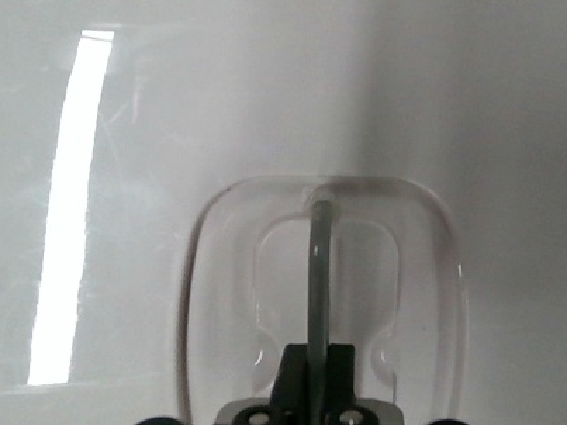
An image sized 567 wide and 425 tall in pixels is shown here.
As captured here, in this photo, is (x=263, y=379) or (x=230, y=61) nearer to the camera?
(x=230, y=61)

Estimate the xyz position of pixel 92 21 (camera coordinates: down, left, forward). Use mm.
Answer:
(-59, 58, 171)

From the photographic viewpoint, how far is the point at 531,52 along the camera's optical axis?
6.57 inches

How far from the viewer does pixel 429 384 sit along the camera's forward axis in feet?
0.63

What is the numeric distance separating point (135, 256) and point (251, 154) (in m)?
0.05

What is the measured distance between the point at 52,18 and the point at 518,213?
0.16 m

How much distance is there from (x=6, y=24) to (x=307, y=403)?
0.461ft

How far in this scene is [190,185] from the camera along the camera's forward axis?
183 millimetres

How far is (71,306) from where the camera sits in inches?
7.43

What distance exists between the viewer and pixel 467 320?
0.19 metres

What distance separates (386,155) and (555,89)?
60mm

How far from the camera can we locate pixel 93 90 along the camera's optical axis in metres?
0.17

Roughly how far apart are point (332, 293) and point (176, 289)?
5.2 cm

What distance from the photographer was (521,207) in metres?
0.18

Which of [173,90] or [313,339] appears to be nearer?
[313,339]

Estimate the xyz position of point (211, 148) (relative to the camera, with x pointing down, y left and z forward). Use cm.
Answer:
(-2.1, 2.3, 18.0)

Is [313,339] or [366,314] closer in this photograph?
[313,339]

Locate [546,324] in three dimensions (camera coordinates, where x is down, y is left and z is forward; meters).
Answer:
(0.040, -0.092, 0.184)

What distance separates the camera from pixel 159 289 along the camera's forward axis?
0.19 m

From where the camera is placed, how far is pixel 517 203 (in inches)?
6.96

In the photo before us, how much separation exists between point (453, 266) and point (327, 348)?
0.06 metres
